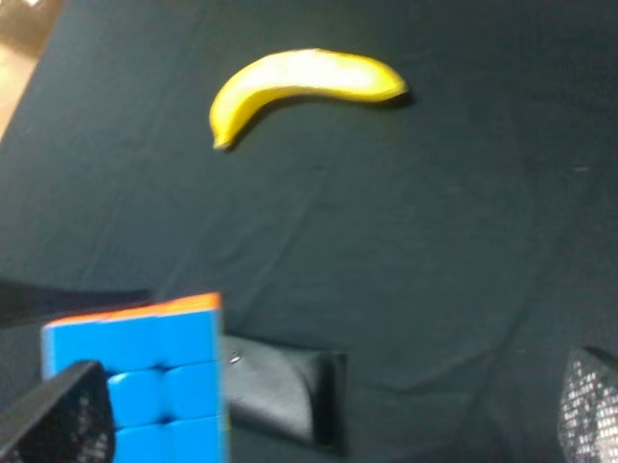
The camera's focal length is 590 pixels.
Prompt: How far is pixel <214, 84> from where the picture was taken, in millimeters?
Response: I'd say 594 millimeters.

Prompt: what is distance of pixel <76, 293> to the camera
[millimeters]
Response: The camera is 619 millimeters from pixel <76, 293>.

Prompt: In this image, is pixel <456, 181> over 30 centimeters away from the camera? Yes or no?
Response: Yes.

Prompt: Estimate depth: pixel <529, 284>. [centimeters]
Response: That's 42.6 centimeters.

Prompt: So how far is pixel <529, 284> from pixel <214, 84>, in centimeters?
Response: roughly 35.7 centimeters

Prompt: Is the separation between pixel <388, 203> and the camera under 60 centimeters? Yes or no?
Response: Yes.

